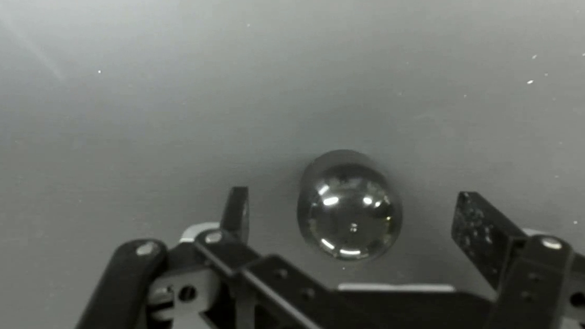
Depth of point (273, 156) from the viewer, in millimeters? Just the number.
226
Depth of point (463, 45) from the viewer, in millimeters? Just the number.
207
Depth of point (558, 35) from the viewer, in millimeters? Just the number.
204
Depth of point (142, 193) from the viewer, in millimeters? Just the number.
236
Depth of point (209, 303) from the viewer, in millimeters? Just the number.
116
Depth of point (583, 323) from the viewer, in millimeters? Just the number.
119
